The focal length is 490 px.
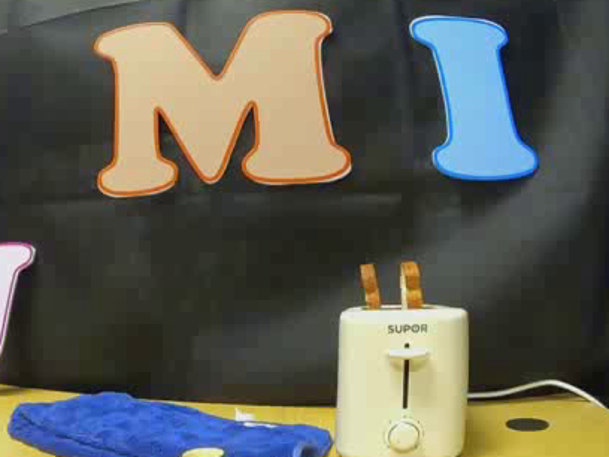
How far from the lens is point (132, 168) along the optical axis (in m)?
0.706

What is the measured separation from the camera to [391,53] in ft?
2.346

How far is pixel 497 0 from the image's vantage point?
727 millimetres

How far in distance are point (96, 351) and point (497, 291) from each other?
2.094ft

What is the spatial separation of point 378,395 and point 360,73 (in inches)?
21.07

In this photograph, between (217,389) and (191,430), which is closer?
(191,430)

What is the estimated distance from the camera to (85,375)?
70.8 centimetres

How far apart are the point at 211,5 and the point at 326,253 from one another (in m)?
0.525

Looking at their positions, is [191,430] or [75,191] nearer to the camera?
[191,430]

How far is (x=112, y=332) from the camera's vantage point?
0.709 meters

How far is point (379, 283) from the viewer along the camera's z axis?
2.217 ft

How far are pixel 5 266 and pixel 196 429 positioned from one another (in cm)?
50.7

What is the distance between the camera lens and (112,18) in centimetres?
74.9

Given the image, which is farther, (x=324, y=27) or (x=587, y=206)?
(x=324, y=27)

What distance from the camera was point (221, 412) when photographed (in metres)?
0.626

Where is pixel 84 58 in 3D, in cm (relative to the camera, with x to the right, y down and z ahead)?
(-37.2, -35.6, 74.0)

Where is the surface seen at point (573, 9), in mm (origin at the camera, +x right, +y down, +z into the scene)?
(514, -471, 701)
